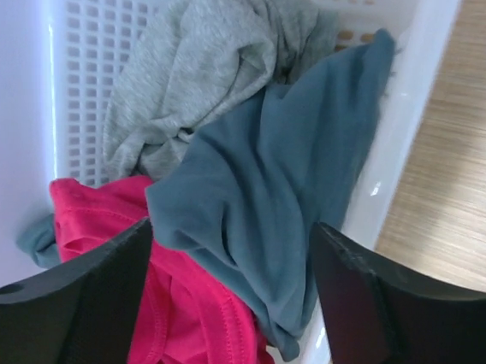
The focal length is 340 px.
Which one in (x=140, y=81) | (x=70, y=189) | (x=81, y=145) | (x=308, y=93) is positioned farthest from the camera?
(x=81, y=145)

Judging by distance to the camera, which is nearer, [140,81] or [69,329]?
[69,329]

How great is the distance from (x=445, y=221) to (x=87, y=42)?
0.982 ft

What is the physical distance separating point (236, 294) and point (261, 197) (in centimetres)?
6.9

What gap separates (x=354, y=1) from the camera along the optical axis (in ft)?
0.705

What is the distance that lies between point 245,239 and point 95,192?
0.357 feet

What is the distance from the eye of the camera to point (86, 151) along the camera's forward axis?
0.299 metres

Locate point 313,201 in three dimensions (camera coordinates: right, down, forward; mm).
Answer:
(40, 11, 191)

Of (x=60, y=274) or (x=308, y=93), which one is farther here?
(x=308, y=93)

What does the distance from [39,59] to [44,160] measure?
0.083m

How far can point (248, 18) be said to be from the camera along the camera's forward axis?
0.181 m

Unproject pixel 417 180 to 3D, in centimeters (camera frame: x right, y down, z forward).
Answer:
(12.1, -0.1, 23.2)

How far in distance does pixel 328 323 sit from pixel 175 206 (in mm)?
93

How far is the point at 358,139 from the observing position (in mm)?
174

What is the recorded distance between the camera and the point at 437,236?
23.4cm

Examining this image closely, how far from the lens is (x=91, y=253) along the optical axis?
105 mm

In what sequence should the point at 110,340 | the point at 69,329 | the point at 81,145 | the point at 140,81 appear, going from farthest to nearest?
the point at 81,145 > the point at 140,81 > the point at 110,340 > the point at 69,329

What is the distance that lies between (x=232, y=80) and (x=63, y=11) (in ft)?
0.494

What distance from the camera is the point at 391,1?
21.0cm

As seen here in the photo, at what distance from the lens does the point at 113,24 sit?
272 millimetres

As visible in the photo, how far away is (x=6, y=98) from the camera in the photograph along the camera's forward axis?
0.244 metres

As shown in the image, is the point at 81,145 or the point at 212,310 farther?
the point at 81,145

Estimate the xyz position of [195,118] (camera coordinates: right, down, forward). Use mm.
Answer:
(-32, -44, 230)
